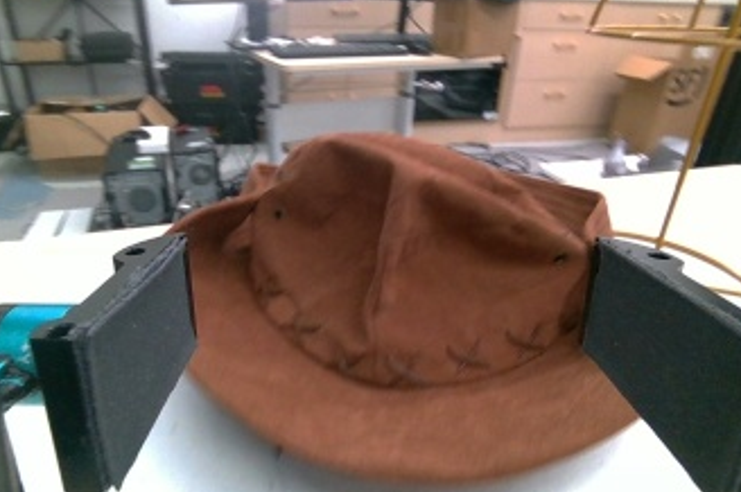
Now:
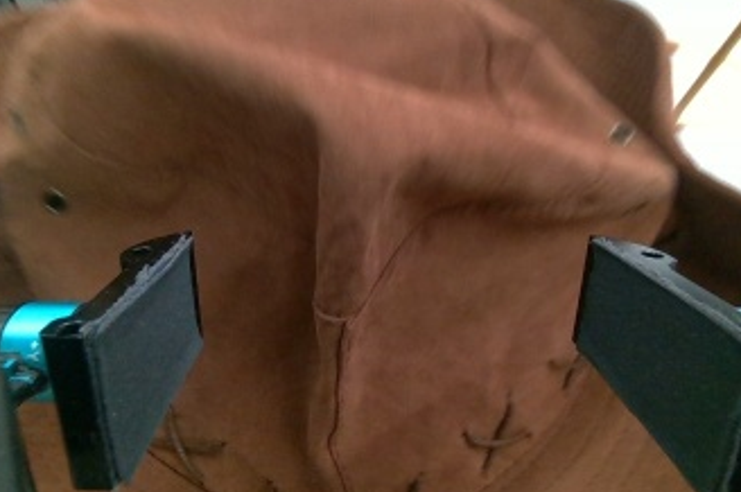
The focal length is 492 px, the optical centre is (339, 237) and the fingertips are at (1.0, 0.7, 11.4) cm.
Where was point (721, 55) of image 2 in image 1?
[661, 238]
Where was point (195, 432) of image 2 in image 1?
[308, 320]
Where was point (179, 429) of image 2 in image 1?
[300, 320]
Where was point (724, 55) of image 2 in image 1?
[662, 238]
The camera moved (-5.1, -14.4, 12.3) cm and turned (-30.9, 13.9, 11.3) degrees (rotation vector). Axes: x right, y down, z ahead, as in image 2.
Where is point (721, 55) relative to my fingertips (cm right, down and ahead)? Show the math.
Same point in image 1: (661, 238)
Lens distortion: small
Without the rotation = (661, 238) rotated by (30.9, -13.9, -11.3) degrees = (518, -97)
Disparity in x = 518 - 721 = -203 px
Pixels from centre = 518 - 339 = 179 px
Depth = (focal length · move right - pixels from centre · move ahead) / disparity = (492 · (-5.1) - 179 · 12.3) / (-203) = (-2509.2 - 2201.7) / (-203) = -4710.9 / (-203) = 23.2 cm
Right of the camera ≈ 18.2 cm
Down from the camera ≈ -8.7 cm
From the fingertips = (right, down, depth) - fingertips = (18.2, -8.7, 23.2) - (1.0, 0.7, 11.4) = (17.2, -9.4, 11.8) cm
Between the fingers? no
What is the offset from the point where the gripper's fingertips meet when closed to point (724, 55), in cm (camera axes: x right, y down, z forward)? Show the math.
Same point in image 1: (662, 238)
Lens distortion: small
Without the rotation = (662, 238) rotated by (30.9, -13.9, -11.3) degrees = (519, -97)
Disparity in x = 519 - 724 = -205 px
Pixels from centre = 519 - 339 = 180 px
Depth = (focal length · move right - pixels from centre · move ahead) / disparity = (492 · (-5.1) - 180 · 12.3) / (-205) = (-2509.2 - 2214) / (-205) = -4723.2 / (-205) = 23.0 cm
Right of the camera ≈ 18.2 cm
Down from the camera ≈ -8.6 cm
From the fingertips = (right, down, depth) - fingertips = (18.2, -8.6, 23.0) - (1.0, 0.7, 11.4) = (17.2, -9.3, 11.6) cm
Between the fingers? no
